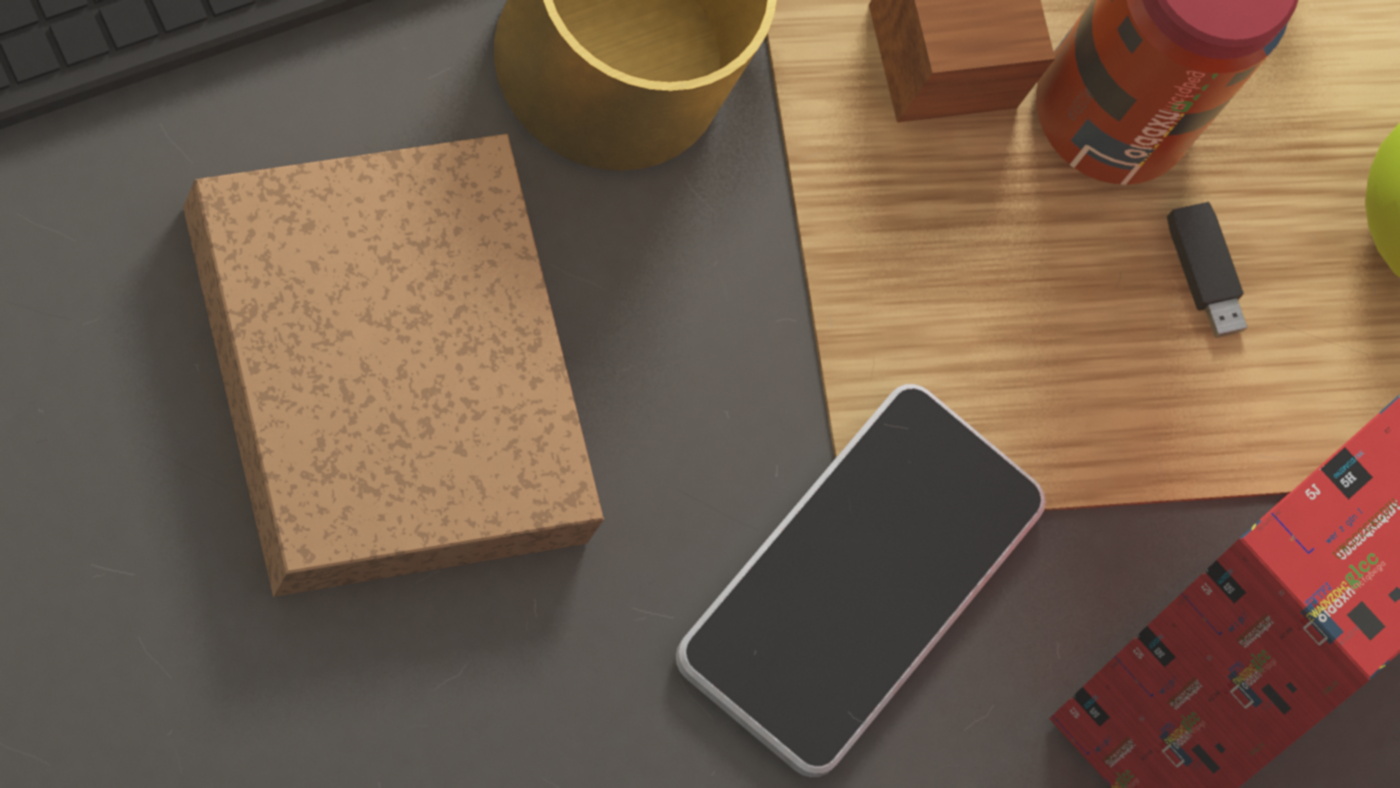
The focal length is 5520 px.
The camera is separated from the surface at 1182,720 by 1.9m.
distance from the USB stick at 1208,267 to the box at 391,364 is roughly 0.3m
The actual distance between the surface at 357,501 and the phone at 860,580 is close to 0.2m.
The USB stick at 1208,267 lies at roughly 2.0m from the camera.
